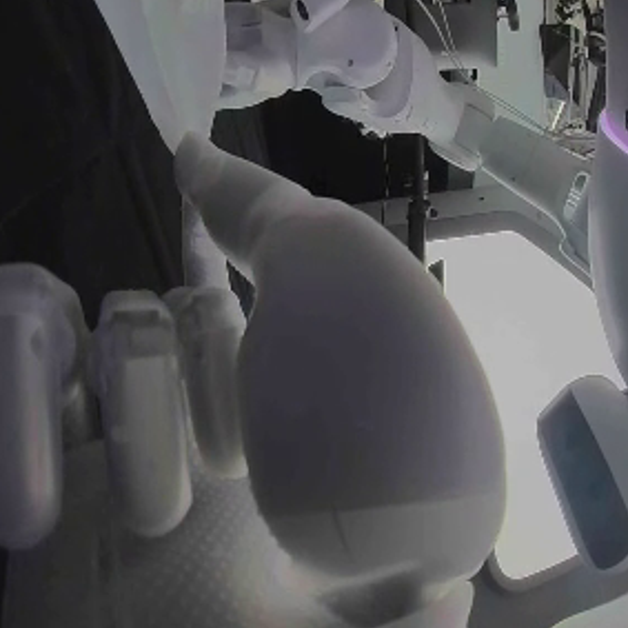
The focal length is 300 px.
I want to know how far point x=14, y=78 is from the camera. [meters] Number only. 0.338
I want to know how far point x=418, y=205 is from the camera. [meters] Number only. 0.707
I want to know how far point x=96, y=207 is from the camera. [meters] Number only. 0.662
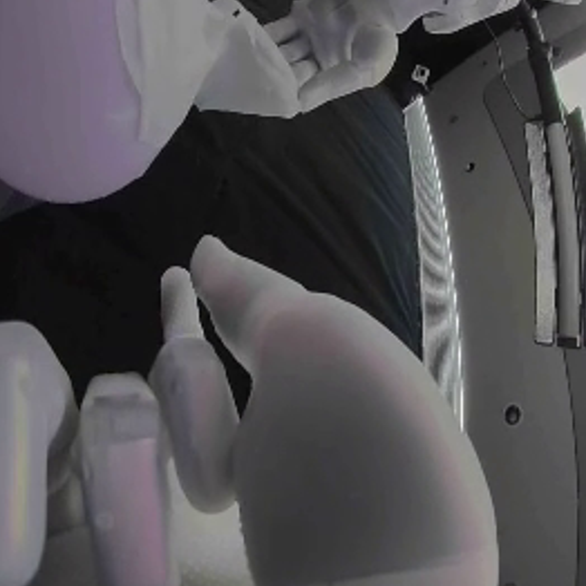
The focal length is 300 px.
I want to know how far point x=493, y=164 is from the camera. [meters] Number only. 1.763
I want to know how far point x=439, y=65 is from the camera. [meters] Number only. 2.470
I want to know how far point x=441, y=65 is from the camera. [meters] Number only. 2.464
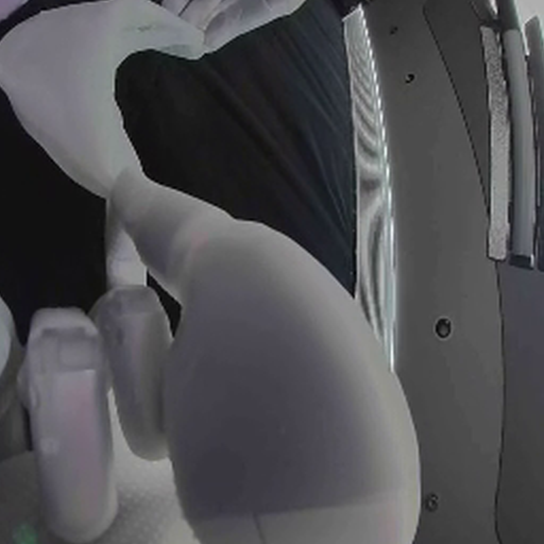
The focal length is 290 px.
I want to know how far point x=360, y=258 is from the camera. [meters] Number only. 1.637
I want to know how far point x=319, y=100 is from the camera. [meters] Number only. 1.577
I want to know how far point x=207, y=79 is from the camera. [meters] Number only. 0.906
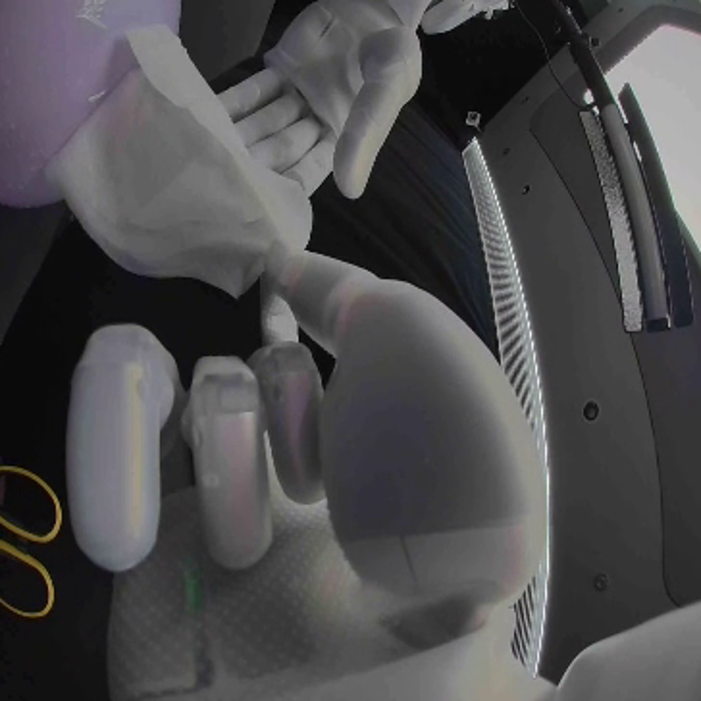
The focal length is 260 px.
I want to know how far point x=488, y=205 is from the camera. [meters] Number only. 1.860
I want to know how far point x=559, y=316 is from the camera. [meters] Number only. 1.190
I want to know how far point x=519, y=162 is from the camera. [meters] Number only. 1.691
